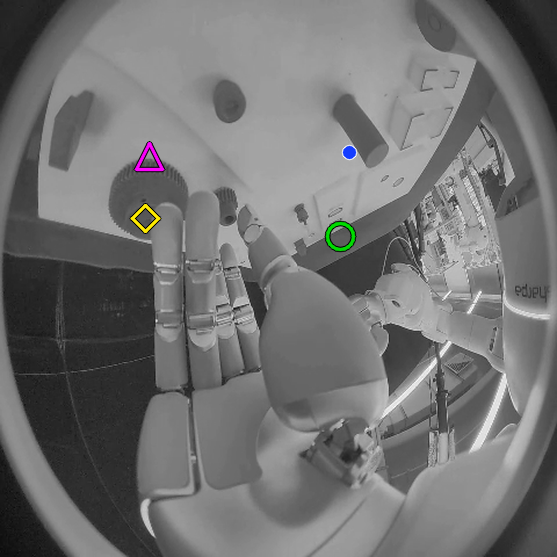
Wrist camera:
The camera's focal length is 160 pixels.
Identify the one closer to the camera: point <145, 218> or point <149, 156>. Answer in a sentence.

Point <149, 156> is nearer.

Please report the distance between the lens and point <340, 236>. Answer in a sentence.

I'd estimate 358 millimeters.

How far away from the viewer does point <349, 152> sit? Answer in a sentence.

It's 121 millimeters away.

